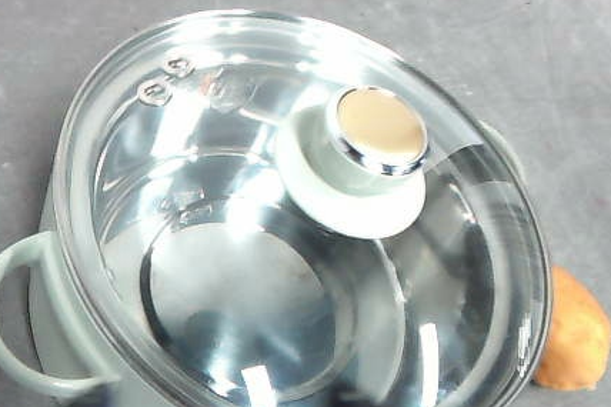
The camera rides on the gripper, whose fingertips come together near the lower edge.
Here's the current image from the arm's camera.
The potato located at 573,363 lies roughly 38 centimeters from the fingertips.
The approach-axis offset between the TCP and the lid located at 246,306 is 25 centimeters.
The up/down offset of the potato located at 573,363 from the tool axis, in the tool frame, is 14 centimeters down.
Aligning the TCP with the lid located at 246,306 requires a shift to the right.
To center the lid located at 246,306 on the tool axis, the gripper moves 2 centimeters right and 9 centimeters down.
